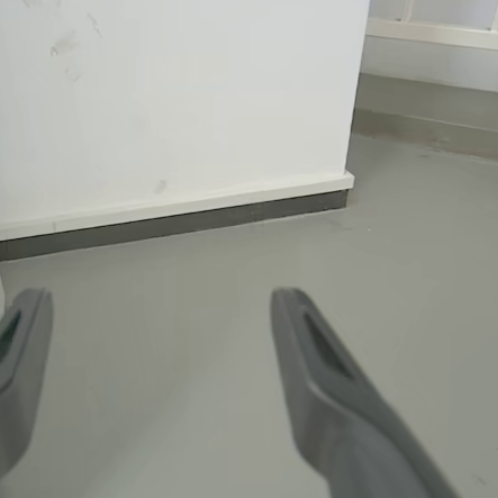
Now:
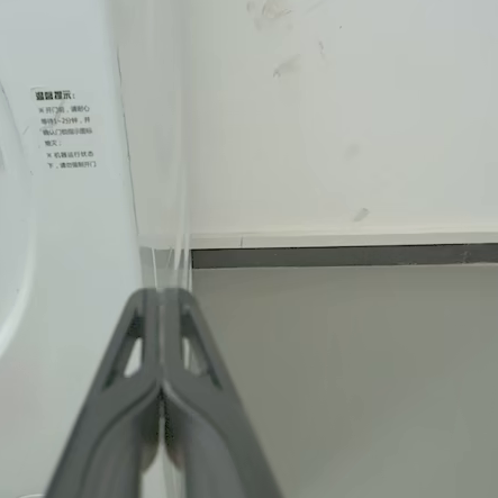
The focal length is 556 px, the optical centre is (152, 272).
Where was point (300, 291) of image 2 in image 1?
[112, 268]
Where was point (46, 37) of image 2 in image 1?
out of view
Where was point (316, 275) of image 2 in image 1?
[126, 251]
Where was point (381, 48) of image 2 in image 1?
[149, 20]
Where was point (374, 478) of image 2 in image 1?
[190, 436]
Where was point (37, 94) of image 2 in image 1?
out of view
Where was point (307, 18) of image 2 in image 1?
out of view
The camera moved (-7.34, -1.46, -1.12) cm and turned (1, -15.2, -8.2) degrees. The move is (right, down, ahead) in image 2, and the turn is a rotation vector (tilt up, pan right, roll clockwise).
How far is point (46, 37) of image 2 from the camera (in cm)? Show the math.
Same point in image 1: out of view, so can't triangulate
Depth ≈ 29.4 cm
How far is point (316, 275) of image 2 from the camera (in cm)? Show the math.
Same point in image 1: (126, 251)
Lens distortion: small
Corrected for the turn = (126, 251) rotated by (-1, 15.2, 8.2) degrees = (278, 268)
Disparity in x = 278 - 316 = -38 px
Pixels from centre = 278 - 152 = 126 px
Depth = (focal length * move right - pixels from centre * move ahead) / disparity = (556 * (-7.34) - 126 * (-1.12)) / (-38) = (-4081.04 - (-141.12)) / (-38) = -3939.92 / (-38) = 103.7 cm
